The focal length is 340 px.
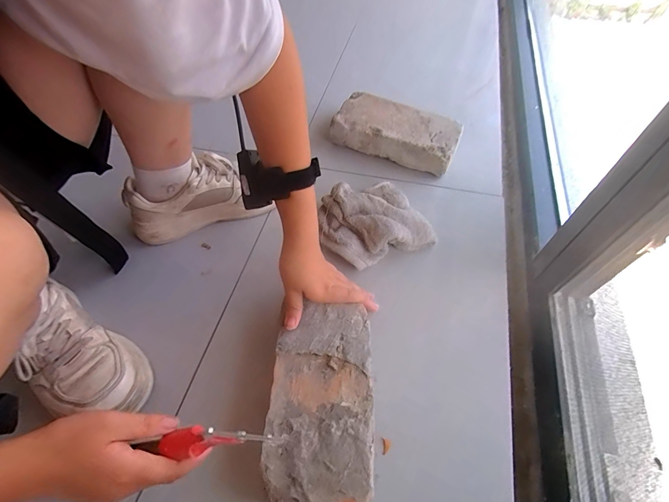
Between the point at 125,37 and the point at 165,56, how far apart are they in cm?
2.5

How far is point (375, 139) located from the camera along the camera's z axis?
0.64 meters

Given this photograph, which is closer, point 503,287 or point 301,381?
point 301,381

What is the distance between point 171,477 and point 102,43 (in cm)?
35.2

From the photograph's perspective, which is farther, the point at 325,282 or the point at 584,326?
the point at 584,326

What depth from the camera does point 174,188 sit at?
0.50 metres

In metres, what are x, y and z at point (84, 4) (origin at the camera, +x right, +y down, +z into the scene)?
(-0.157, -0.155, 0.213)

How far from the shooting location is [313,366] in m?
0.40

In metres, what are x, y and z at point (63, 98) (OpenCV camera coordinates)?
(-0.268, -0.151, 0.336)

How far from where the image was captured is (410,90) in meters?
1.57

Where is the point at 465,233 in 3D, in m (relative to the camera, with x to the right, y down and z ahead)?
(0.226, -0.031, 0.584)

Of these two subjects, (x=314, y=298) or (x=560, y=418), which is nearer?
(x=314, y=298)

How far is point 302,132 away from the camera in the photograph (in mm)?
351

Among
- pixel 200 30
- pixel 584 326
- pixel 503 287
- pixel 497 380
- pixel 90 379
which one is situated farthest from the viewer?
pixel 584 326

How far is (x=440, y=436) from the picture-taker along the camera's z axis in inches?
18.08

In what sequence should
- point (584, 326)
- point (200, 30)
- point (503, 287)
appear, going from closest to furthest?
1. point (200, 30)
2. point (503, 287)
3. point (584, 326)

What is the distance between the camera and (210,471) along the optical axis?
439 mm

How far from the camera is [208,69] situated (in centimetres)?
28.2

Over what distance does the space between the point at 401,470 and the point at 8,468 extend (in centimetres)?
41.7

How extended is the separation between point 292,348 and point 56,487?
232 mm

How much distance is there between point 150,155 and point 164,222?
0.14 meters

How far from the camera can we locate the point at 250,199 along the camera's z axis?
417 millimetres

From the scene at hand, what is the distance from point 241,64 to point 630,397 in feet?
2.47
